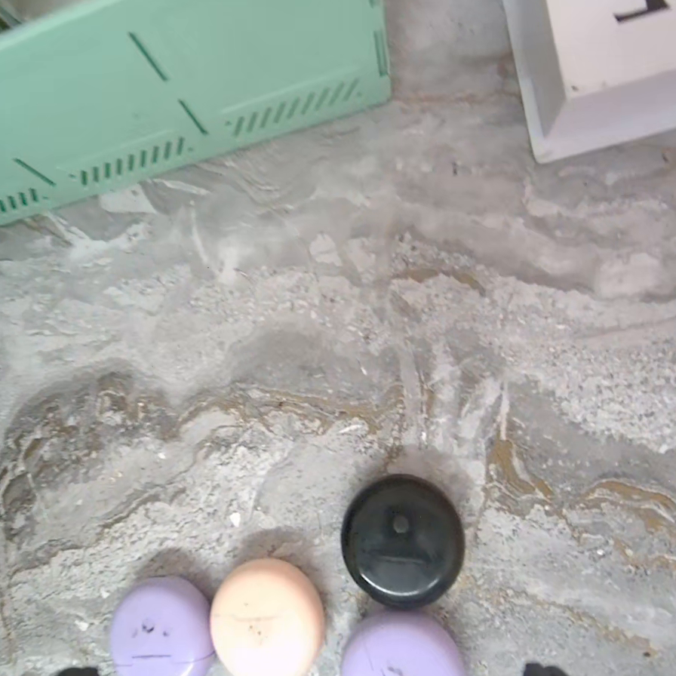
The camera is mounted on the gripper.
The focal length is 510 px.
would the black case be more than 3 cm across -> yes
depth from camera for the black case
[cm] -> 19.9 cm
